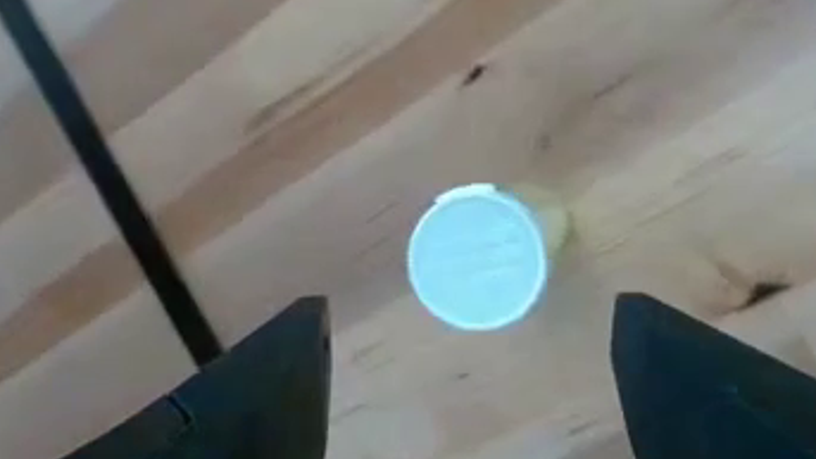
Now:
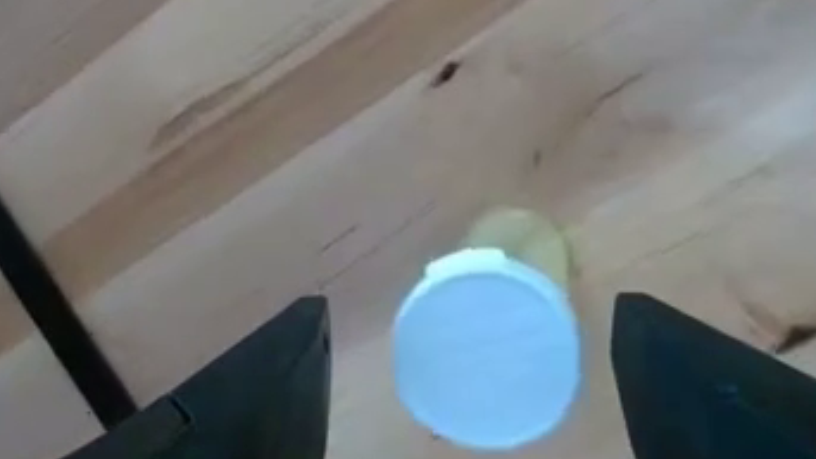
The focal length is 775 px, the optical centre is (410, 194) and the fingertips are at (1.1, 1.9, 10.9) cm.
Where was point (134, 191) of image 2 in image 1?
[227, 171]
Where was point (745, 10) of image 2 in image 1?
[713, 23]
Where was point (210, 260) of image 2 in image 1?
[283, 227]
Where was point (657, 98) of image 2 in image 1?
[643, 95]
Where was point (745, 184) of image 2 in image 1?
[713, 164]
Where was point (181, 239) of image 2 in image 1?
[262, 209]
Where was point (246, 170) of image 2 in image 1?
[314, 154]
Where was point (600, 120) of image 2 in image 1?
[596, 113]
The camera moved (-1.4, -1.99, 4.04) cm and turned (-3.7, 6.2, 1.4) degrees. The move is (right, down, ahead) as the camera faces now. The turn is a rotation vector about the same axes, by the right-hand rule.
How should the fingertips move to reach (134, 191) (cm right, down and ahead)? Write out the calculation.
In image 1: (227, 171)
Lens distortion: small
With the camera's turn undone = (227, 171) rotated by (3.7, -6.2, -1.4) degrees = (134, 125)
Parallax in y = 125 - 191 = -66 px
Pixels from centre = 125 - 194 = -69 px
Depth = (focal length · move down - pixels from centre · move ahead) / parallax = (775 · (-1.99) - (-69) · 4.04) / (-66) = (-1542.25 - (-278.76)) / (-66) = -1263.49 / (-66) = 19.1 cm
Right of the camera = (x - centre x) · depth / focal length = (134 - 410) · 19.1 / 775 = -6.8 cm
Down from the camera = (y - centre y) · depth / focal length = (191 - 194) · 19.1 / 775 = -0.1 cm
From the fingertips = (right, down, depth) - fingertips = (-6.8, -0.1, 19.1) - (1.1, 1.9, 10.9) = (-7.9, -2.0, 8.2) cm
Between the fingers? no
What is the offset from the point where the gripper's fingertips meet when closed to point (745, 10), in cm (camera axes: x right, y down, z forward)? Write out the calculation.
In image 1: (713, 23)
Lens distortion: small
With the camera's turn undone = (713, 23) rotated by (3.7, -6.2, -1.4) degrees = (619, -30)
Parallax in x = 619 - 745 = -126 px
Pixels from centre = 619 - 410 = 209 px
Depth = (focal length · move right - pixels from centre · move ahead) / parallax = (775 · (-1.4) - 209 · 4.04) / (-126) = (-1085 - 844.36) / (-126) = -1929.36 / (-126) = 15.3 cm
Right of the camera = (x - centre x) · depth / focal length = (745 - 410) · 15.3 / 775 = 6.6 cm
Down from the camera = (y - centre y) · depth / focal length = (10 - 194) · 15.3 / 775 = -3.6 cm
From the fingertips = (right, down, depth) - fingertips = (6.6, -3.6, 15.3) - (1.1, 1.9, 10.9) = (5.5, -5.5, 4.4) cm
Between the fingers? no
